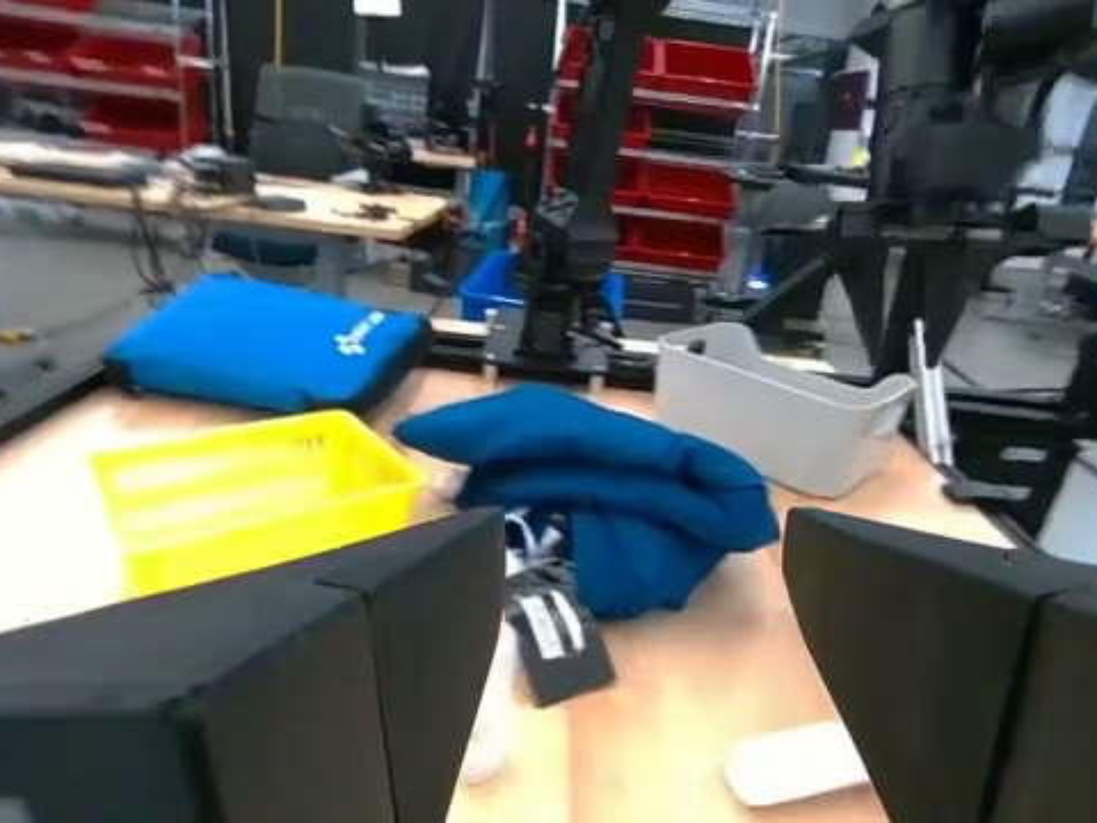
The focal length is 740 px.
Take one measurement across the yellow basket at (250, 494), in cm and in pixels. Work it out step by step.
Actual size: about 16.1 cm
Edge pixels: (116, 525), (403, 459)
Apparent size = sqrt((403 - 116)^2 + (525 - 459)^2) = 294 px
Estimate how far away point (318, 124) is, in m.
2.67
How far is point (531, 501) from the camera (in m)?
0.42
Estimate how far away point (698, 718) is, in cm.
34.4
